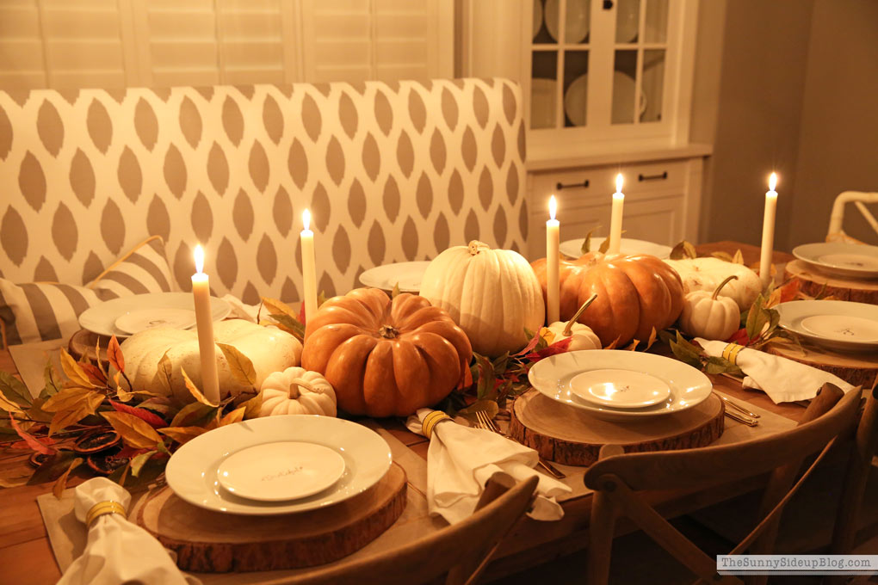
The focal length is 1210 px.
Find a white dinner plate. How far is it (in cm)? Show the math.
Pixel: (277, 429)
Edge pixels: (165, 473), (388, 450)
Apparent size = √((388 - 165)² + (473 - 450)²) = 224 px
Actual size ≈ 28.0 cm
Depth = focal length × actual size / apparent size = 1210 × 28.0 / 224 = 151.2 cm
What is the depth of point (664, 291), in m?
2.011
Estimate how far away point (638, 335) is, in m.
2.044
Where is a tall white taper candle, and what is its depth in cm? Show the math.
Pixel: (205, 329)
Edge pixels: (198, 245), (212, 402)
Apparent size = √((212 - 198)² + (402 - 245)²) = 158 px
Actual size ≈ 20.9 cm
Depth = focal length × actual size / apparent size = 1210 × 20.9 / 158 = 160.1 cm
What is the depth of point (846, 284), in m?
2.371
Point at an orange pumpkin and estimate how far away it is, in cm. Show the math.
Pixel: (385, 352)
Edge pixels: (306, 340), (467, 364)
Apparent size = √((467 - 306)² + (364 - 340)²) = 163 px
Actual size ≈ 23.6 cm
Depth = focal length × actual size / apparent size = 1210 × 23.6 / 163 = 175.2 cm
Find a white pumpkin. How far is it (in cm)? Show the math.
Pixel: (188, 356)
Edge pixels: (125, 363), (300, 347)
Apparent size = √((300 - 125)² + (363 - 347)²) = 176 px
Actual size ≈ 25.9 cm
Depth = focal length × actual size / apparent size = 1210 × 25.9 / 176 = 178.1 cm
